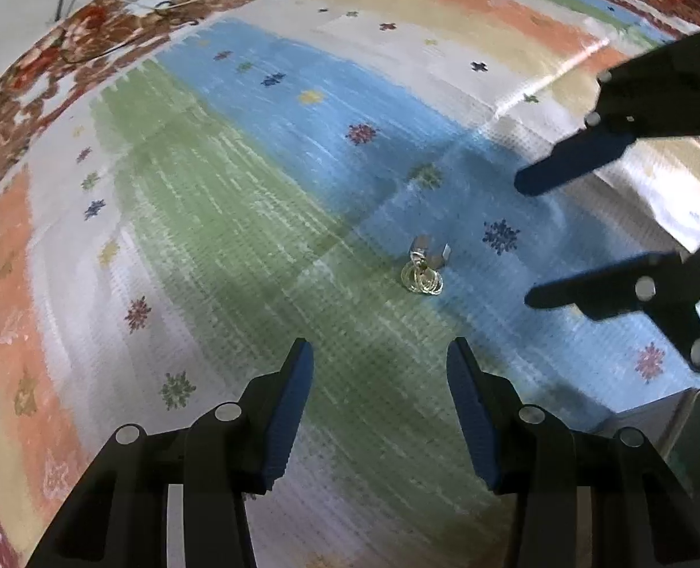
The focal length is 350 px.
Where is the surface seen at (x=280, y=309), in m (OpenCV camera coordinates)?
(-0.036, 0.013, 0.181)

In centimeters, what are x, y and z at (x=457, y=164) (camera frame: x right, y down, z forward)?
(6.8, -7.6, 20.8)

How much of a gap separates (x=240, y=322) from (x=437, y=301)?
0.103 m

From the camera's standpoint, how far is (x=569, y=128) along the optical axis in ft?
0.713

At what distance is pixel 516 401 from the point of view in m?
0.083

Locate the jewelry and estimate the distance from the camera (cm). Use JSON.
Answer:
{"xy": [424, 267], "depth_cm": 18.2}

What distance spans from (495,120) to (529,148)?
35 mm

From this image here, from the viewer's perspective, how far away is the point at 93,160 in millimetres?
263

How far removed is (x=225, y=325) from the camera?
180 millimetres

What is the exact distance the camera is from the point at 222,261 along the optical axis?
0.644ft

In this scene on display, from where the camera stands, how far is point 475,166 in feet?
0.675

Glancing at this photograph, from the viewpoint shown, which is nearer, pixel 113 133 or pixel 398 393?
pixel 398 393

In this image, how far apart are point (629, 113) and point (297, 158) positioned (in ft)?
0.639

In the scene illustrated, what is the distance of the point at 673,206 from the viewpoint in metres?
0.174

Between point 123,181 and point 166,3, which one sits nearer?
point 123,181

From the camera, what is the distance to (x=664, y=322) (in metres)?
0.073

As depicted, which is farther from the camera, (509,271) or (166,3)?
(166,3)

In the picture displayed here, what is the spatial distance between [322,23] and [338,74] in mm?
129
